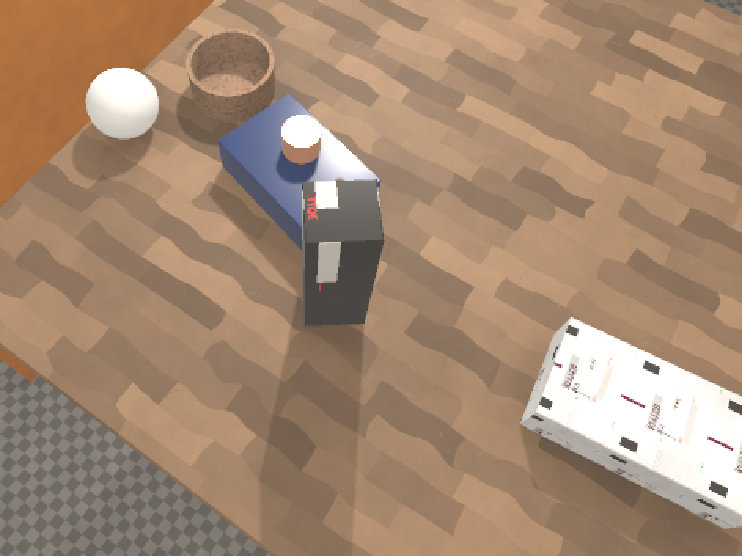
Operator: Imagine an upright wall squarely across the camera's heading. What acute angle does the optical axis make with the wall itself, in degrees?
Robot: 24
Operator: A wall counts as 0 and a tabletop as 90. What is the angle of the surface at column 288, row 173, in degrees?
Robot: 90
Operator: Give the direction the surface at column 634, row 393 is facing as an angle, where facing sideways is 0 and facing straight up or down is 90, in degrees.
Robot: 90
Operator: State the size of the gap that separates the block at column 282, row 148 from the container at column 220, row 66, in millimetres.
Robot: 24
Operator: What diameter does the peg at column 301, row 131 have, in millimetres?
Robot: 34
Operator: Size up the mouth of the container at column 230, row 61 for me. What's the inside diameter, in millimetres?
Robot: 76
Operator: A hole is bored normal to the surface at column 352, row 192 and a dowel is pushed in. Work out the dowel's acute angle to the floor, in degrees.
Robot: 90
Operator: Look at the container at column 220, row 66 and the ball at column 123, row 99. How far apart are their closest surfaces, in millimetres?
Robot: 34
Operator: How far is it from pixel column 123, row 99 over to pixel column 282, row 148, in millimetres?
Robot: 150
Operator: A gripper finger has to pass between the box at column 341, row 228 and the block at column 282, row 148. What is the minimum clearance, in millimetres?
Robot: 17
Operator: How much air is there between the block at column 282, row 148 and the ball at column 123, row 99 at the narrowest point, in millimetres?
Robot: 72
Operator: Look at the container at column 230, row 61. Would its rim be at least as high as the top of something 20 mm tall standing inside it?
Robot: Yes.
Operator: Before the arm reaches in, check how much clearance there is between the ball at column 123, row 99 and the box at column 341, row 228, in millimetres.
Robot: 201
